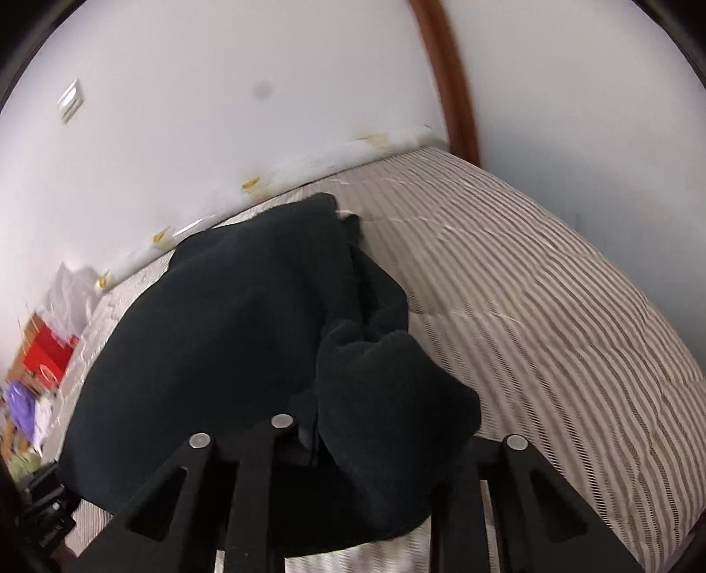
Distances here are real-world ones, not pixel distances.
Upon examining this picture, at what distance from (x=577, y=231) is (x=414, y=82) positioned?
0.407 meters

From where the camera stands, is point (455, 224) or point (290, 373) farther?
point (455, 224)

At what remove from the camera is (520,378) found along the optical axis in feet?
0.500

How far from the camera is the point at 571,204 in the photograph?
32.3 cm

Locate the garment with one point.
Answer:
(230, 326)

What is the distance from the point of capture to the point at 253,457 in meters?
0.064

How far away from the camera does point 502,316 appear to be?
18.9cm

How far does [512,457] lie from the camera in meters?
0.062

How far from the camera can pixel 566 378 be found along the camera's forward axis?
5.50 inches

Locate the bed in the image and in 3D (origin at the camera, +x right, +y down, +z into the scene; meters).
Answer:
(552, 308), at (0.150, 0.003, 0.179)

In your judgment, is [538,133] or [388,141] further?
[388,141]

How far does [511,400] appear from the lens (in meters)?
0.145

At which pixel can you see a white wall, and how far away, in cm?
(221, 109), 37.4 cm

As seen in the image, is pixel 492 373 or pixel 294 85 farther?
pixel 294 85

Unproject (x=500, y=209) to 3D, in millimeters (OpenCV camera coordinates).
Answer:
(167, -113, 287)

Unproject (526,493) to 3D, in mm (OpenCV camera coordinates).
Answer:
(42, 47, 48)

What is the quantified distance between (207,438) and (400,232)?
27.7cm

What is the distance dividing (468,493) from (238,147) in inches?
22.63

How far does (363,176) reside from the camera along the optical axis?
452mm

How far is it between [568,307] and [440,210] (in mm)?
196
